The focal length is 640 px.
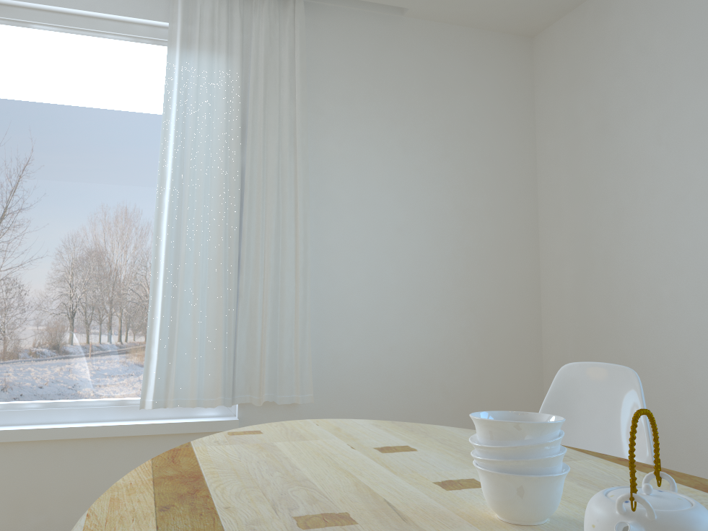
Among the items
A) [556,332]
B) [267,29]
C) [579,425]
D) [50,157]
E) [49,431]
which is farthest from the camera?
[556,332]

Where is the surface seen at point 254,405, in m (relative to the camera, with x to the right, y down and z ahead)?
(-0.48, 0.67, 3.12)

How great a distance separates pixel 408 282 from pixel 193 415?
49.6 inches

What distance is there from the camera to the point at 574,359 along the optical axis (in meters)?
3.38

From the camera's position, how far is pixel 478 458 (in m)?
1.03

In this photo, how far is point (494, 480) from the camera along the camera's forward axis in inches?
39.7

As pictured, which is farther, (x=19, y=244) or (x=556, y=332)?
(x=556, y=332)

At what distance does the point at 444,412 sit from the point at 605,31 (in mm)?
2134

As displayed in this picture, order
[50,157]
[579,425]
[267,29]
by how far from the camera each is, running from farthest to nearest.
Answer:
[267,29] > [50,157] > [579,425]

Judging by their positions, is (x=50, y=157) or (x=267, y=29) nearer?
(x=50, y=157)

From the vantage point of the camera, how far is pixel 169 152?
3.02m

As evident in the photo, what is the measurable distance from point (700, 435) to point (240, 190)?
7.40ft

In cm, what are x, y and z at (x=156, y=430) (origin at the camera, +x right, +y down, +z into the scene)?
(-88, 74, 293)

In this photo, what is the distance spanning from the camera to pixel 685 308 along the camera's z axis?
8.82ft

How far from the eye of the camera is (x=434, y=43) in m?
3.57

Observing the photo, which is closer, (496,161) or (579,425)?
(579,425)

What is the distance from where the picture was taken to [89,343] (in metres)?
2.99

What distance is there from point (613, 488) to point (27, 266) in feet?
9.18

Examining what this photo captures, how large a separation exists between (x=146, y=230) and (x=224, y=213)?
0.41 meters

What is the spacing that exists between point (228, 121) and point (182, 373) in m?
1.21

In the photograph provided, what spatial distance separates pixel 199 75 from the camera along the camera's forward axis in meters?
3.06

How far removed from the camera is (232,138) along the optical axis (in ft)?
10.1

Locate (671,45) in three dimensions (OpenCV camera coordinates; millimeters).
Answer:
(1406, -972, 2762)
